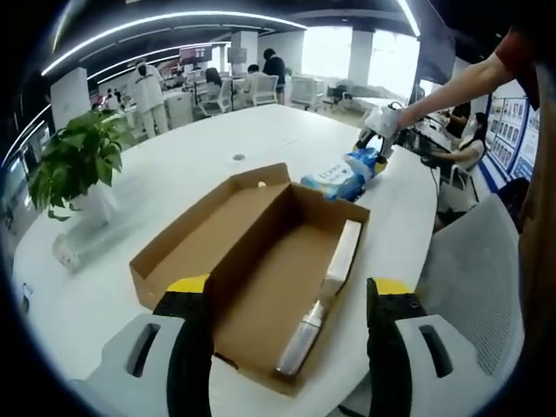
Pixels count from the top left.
Q1. Could you tell me how far apart point (294, 111) and point (335, 69) really are, in cm? Reply in plain English.
A1. My estimate is 446.1 centimetres.

Q2. Which is closer to where the photo was taken from, point (294, 111) or point (335, 69)? Reply in plain English.
A2. Closer: point (294, 111)

Q3. I'd like the distance from the camera to point (175, 205). Answer in cm. Reply in plain English.
A3. 39.9 centimetres or so.

